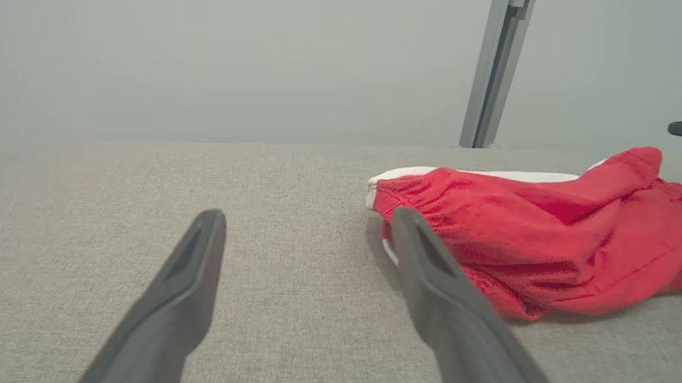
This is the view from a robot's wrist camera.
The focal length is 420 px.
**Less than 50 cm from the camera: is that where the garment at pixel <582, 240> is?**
yes

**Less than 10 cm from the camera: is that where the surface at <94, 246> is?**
no

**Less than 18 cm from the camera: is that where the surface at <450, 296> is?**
yes

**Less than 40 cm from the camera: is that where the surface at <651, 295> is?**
yes

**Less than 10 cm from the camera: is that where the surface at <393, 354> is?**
no

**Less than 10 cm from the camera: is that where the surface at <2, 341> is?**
no

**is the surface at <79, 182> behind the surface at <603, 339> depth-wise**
yes

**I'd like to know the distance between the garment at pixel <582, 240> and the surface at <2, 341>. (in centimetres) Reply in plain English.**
approx 32.2 cm

